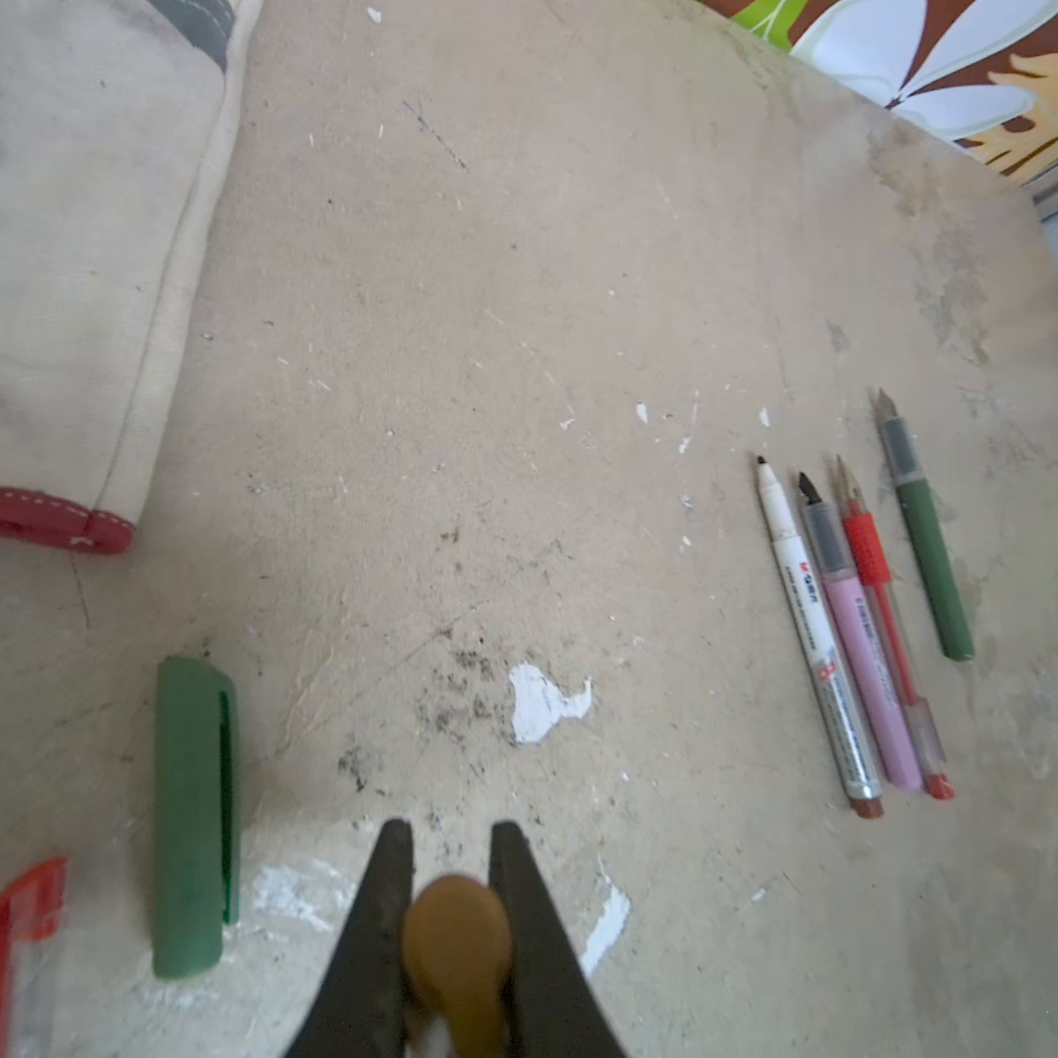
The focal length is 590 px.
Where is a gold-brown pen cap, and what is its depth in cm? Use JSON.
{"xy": [458, 942], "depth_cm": 6.4}
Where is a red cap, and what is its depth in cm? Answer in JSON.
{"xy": [18, 942], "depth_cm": 11.2}
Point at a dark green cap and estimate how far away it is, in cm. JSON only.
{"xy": [191, 815], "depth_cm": 12.2}
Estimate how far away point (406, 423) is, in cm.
17.7
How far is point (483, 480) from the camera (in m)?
0.185
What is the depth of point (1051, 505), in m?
0.366
